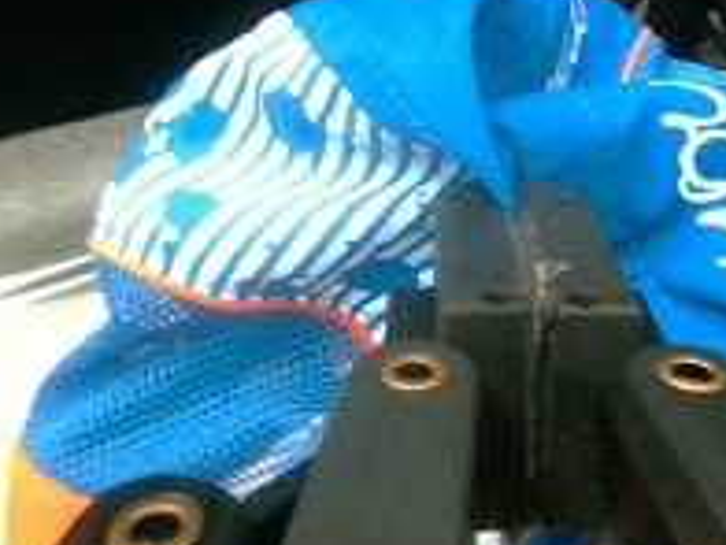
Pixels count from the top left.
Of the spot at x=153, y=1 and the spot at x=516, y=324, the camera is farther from the spot at x=153, y=1.
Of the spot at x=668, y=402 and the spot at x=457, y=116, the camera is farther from the spot at x=457, y=116.
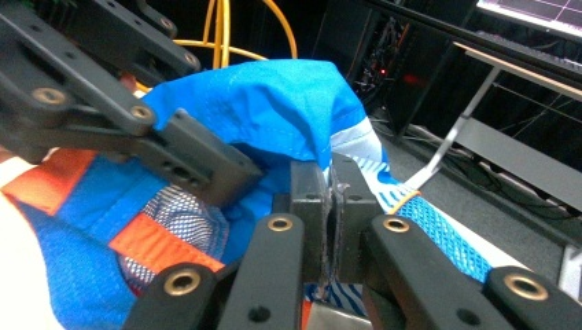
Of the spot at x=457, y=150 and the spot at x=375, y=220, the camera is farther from the spot at x=457, y=150.
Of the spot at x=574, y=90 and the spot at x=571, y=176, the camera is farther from the spot at x=571, y=176.
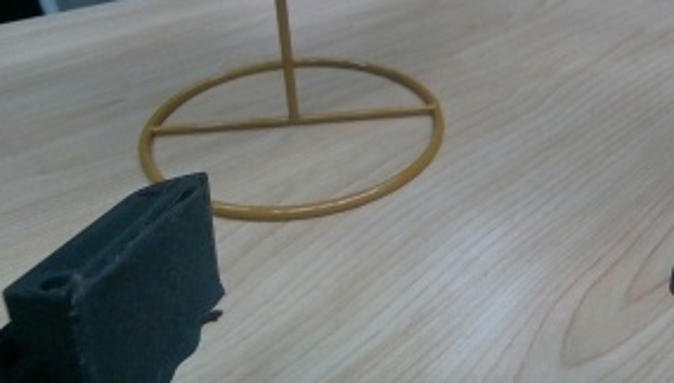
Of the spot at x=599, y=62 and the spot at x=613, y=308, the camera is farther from the spot at x=599, y=62.
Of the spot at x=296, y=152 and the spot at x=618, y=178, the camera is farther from the spot at x=296, y=152.
